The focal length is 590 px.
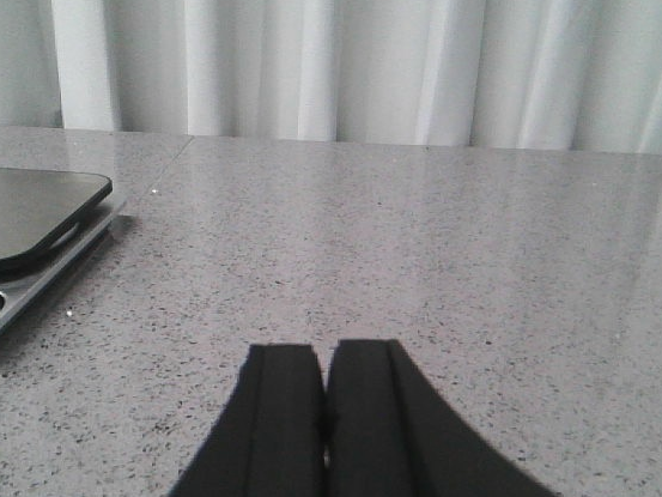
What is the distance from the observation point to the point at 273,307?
33.7 cm

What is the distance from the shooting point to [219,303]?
1.102ft

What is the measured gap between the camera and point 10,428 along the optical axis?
0.239 meters

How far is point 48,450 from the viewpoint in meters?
0.229

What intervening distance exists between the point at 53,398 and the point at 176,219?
0.687 ft

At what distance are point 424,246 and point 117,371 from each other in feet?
0.760

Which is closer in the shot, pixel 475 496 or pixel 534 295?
pixel 475 496

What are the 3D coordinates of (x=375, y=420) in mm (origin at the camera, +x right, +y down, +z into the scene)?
(6, 25, 87)

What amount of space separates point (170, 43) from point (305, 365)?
2.136ft

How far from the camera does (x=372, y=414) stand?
0.290 ft

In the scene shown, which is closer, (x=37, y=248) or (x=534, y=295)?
(x=37, y=248)

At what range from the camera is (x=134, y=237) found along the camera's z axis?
0.412 meters

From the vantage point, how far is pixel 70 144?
0.617 m

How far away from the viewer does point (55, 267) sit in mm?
319

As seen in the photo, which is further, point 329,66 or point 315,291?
point 329,66

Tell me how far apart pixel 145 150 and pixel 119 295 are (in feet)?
1.028

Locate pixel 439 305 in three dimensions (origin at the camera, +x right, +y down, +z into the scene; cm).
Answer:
(6.4, 3.3, 34.9)
